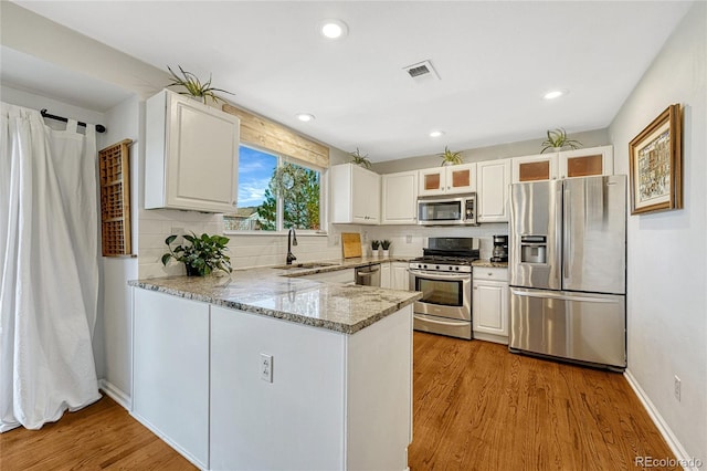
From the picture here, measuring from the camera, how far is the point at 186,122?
208 centimetres

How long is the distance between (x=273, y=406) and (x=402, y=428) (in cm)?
65

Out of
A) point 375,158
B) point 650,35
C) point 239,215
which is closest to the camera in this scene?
point 650,35

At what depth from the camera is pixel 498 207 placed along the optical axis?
372 centimetres

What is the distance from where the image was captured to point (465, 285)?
11.7 feet

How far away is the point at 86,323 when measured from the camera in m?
2.18

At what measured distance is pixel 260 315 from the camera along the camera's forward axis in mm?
1339

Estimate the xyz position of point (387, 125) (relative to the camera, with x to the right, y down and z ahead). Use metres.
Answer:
(0.37, -1.21, 3.35)

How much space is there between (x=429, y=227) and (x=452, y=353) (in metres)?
1.91

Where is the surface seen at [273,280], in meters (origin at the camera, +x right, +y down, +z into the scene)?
(-0.57, 0.32, 2.18)

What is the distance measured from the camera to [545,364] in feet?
9.77

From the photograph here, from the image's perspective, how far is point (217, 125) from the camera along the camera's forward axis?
7.43ft

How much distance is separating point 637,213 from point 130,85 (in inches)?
150

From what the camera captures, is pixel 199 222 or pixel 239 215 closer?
pixel 199 222

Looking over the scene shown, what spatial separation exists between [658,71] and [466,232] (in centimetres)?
250

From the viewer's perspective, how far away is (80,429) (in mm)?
1906

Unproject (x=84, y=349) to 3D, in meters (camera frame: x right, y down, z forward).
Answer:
(-1.90, 0.81, 2.14)

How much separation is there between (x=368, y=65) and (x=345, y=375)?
2.03 m

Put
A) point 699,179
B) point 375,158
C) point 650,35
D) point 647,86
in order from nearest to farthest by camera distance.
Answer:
point 699,179 → point 650,35 → point 647,86 → point 375,158

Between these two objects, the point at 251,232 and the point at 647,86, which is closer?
the point at 647,86

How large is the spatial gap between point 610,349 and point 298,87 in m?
3.59

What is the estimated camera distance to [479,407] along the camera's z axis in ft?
7.18

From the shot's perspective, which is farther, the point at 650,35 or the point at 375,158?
the point at 375,158
